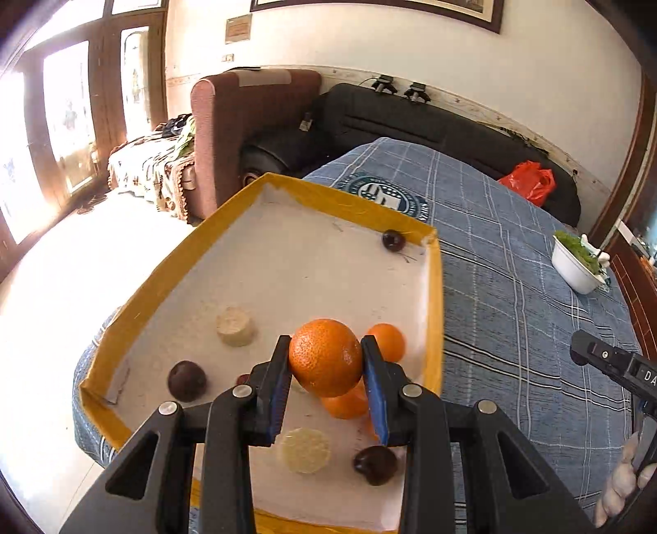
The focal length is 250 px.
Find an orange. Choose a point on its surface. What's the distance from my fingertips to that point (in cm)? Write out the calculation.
Where the fingertips would meet: pixel (326, 342), depth: about 13.1 cm
Orange: pixel (325, 355), depth: about 9.5 cm
Ahead = object depth - fingertip depth = 9.5 - 13.1 = -3.6 cm
Right of the fingertips: about -0.1 cm
Down from the fingertips: about -0.4 cm
Straight-line distance = sqrt(ahead^2 + right^2 + down^2) = sqrt((-3.6)^2 + (-0.1)^2 + (-0.4)^2) = 3.6 cm
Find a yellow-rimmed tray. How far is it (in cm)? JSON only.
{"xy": [274, 195], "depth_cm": 31.1}
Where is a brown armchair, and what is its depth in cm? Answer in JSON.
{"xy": [233, 104], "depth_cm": 96.6}
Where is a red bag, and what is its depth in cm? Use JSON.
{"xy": [532, 182], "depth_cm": 78.9}
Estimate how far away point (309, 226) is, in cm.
30.0
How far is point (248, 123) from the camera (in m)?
1.12
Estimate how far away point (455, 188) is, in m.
0.49
